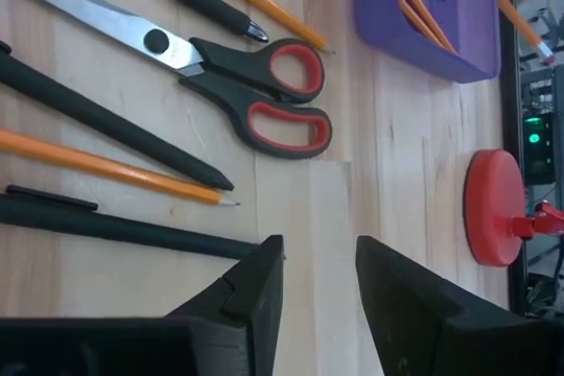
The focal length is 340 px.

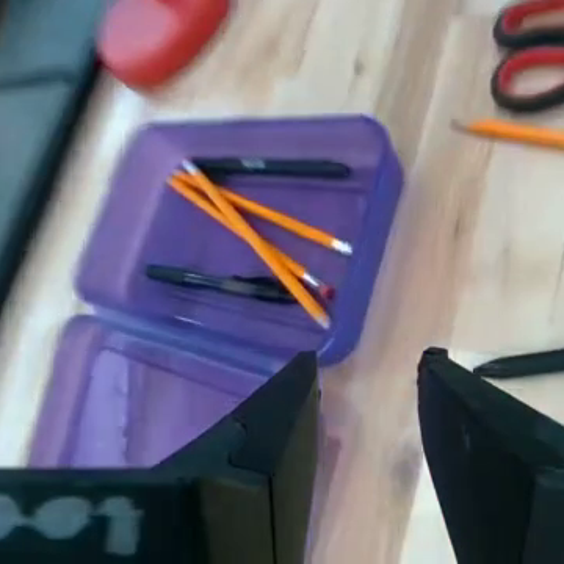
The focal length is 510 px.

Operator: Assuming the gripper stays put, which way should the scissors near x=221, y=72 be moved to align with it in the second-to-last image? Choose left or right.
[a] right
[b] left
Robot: a
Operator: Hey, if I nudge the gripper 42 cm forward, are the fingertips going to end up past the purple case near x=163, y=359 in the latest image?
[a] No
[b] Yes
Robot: b
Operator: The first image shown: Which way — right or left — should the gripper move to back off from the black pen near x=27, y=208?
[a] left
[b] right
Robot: b
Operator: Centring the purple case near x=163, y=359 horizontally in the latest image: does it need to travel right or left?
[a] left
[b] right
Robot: b
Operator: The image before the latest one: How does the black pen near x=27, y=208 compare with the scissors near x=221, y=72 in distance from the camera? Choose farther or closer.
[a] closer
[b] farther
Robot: a
